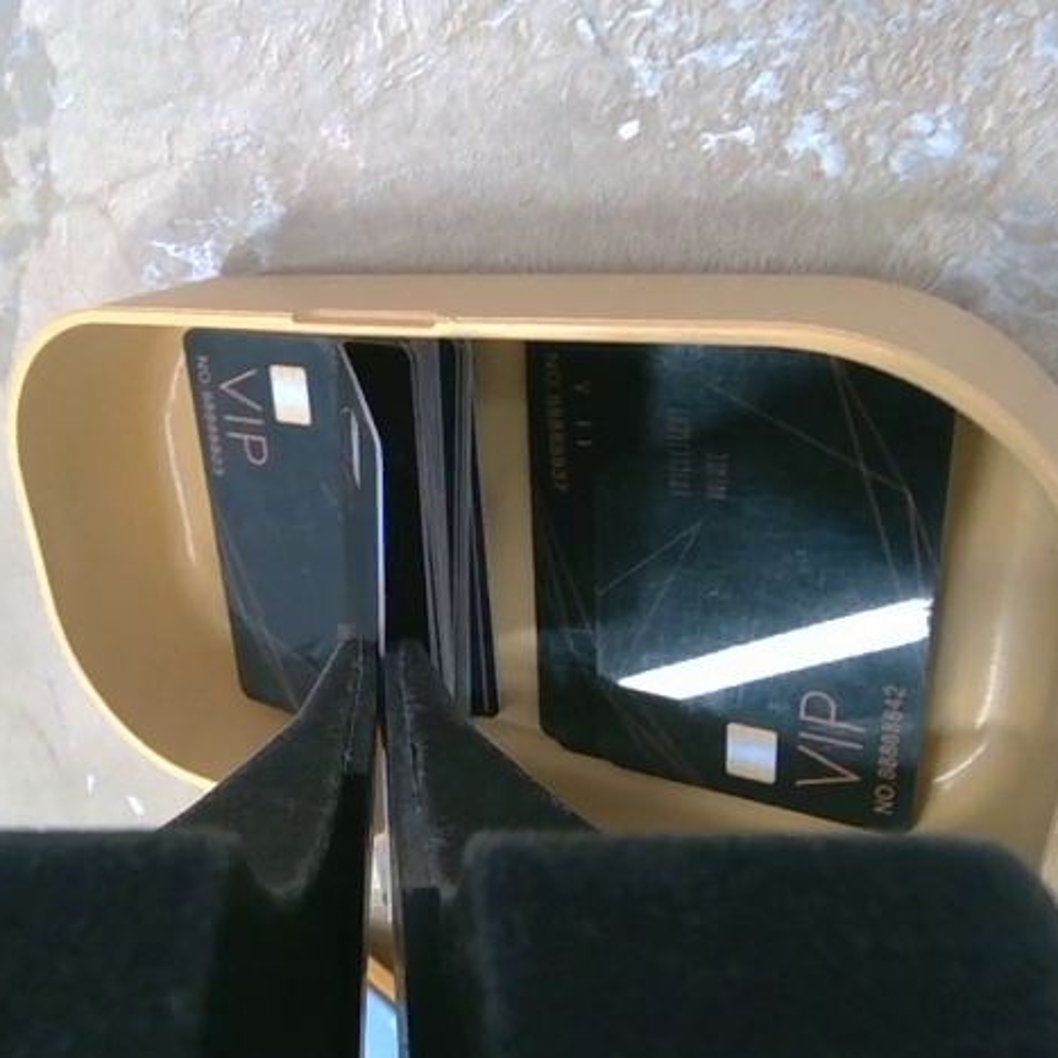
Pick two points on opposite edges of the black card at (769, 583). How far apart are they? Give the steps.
Actual size ≈ 6.6 cm
Edges: (536, 560), (932, 599)
Size in pixels = sqrt((932 - 536)^2 + (599 - 560)^2) = 398 px
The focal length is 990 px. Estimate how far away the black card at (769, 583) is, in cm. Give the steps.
Depth = focal length * actual size / size in pixels = 990 * 6.6 / 398 = 16.4 cm
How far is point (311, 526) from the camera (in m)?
0.19
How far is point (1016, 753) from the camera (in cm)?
15.0
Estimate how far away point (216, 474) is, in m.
0.20
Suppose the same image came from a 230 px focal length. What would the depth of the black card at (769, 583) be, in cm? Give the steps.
Depth = focal length * actual size / size in pixels = 230 * 6.6 / 398 = 3.8 cm
